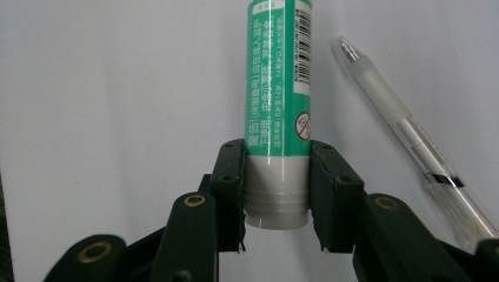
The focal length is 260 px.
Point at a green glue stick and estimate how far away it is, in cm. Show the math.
Location: (278, 65)
Opposite edges: (246, 113), (309, 114)
Size in pixels = √((309 − 246)² + (114 − 113)²) = 63 px
Physical size ≈ 2.2 cm
Depth = focal length × physical size ÷ size in pixels = 260 × 2.2 ÷ 63 = 9.1 cm
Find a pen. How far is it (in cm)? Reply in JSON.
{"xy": [473, 228], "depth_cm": 11.8}
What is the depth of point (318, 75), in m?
0.138
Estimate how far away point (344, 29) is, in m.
0.137
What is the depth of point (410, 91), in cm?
13.2
